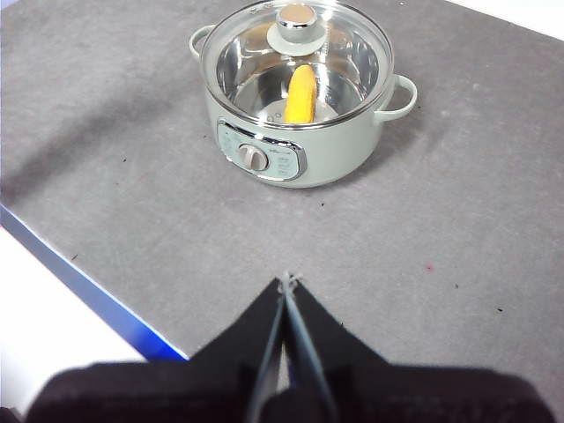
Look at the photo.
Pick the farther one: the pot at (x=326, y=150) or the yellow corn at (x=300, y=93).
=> The more distant is the yellow corn.
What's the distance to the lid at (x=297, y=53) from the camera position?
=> 0.459 m, roughly.
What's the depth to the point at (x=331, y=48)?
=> Maybe 0.549 m.
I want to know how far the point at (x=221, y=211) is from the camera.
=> Looks like 0.541 m.
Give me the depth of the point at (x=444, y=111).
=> Close to 0.622 m.
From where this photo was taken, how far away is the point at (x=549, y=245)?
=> About 0.505 m.
